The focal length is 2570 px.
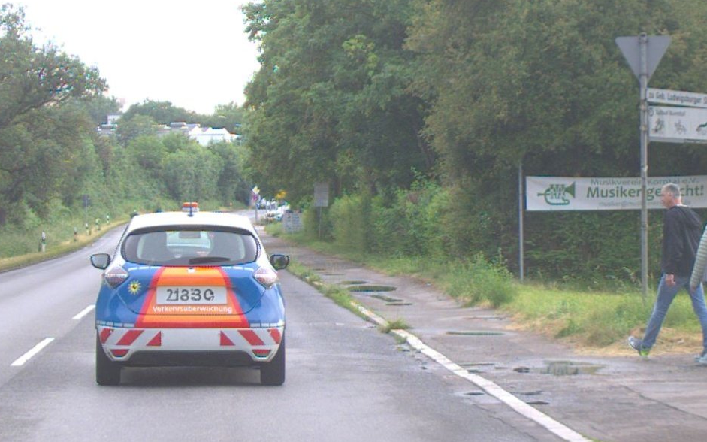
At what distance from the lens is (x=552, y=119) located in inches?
2026

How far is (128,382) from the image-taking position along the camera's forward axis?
22070 mm

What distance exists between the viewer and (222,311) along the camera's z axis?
2181 cm

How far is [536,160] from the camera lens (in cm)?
5219

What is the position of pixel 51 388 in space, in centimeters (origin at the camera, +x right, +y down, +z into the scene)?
(-257, 141, 2180)

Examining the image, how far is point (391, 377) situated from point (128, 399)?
11.7ft

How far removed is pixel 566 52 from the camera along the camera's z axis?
51.2 m

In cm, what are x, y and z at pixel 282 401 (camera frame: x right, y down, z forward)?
(-59, 148, 2136)

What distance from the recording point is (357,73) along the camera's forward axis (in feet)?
257

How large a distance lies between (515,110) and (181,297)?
29.8 meters

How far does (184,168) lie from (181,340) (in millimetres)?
1452

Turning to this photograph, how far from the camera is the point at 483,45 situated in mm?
54970

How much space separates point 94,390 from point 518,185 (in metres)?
34.7

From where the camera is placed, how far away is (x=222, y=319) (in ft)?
71.5

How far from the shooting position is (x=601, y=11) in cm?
5103

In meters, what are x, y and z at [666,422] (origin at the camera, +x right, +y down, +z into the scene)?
(2.22, 1.43, 18.44)

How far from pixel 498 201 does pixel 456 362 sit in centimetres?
2852

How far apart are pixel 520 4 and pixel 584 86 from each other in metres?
2.26
